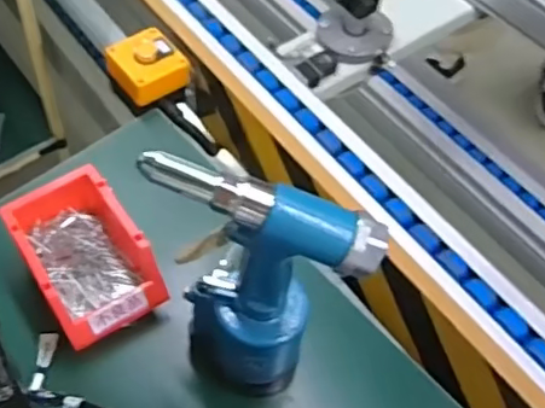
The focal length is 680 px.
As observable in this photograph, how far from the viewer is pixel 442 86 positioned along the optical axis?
1573 millimetres

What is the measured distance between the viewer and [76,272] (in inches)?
25.81

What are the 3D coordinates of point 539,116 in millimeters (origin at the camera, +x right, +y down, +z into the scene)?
(753, -246, 2228)

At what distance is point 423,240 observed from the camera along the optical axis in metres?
0.756

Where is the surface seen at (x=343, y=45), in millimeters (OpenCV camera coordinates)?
(95, -230, 1066)

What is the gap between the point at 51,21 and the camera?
1414 mm

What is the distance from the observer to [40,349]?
2.092 feet

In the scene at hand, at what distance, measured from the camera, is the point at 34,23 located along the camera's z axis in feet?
4.573

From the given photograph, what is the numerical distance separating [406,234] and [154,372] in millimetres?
299

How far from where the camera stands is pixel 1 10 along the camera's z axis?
6.108ft

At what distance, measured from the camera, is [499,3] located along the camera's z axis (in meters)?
1.122

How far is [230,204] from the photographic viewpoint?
1.443 ft

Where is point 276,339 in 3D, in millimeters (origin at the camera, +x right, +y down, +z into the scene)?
(1, 114, 569)

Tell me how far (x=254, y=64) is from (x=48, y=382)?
48.4 cm

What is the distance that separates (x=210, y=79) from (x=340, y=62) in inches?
10.25
